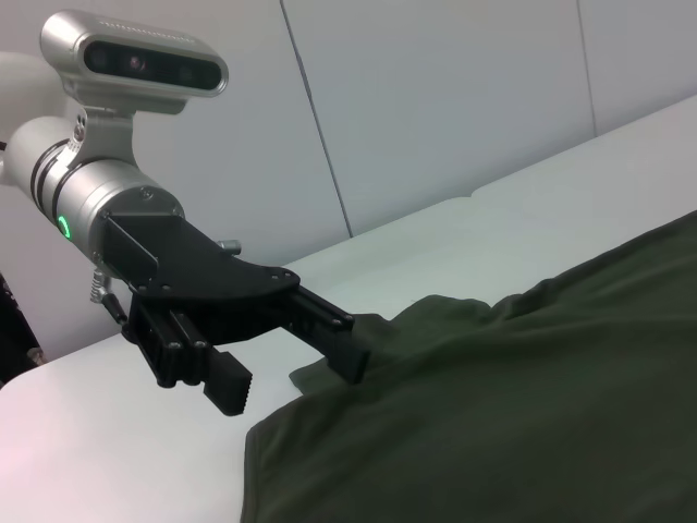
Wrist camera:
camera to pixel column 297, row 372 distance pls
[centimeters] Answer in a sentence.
Pixel column 297, row 372 sits 55.2 centimeters from the camera.
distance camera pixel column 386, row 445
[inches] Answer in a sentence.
Measured from the camera, pixel column 386, row 445 is 16.8 inches away.
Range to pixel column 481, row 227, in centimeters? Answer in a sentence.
From the viewpoint of this photo, pixel column 481, row 227 is 73.9 centimeters away.
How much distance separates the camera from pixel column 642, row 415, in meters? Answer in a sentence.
Along the camera's viewing axis, pixel column 642, row 415 is 0.386 meters out.
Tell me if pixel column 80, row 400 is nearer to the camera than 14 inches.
no
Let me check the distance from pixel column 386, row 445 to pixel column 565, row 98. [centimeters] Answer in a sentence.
From pixel column 386, row 445 to pixel column 565, row 98 it is 64.3 centimeters.
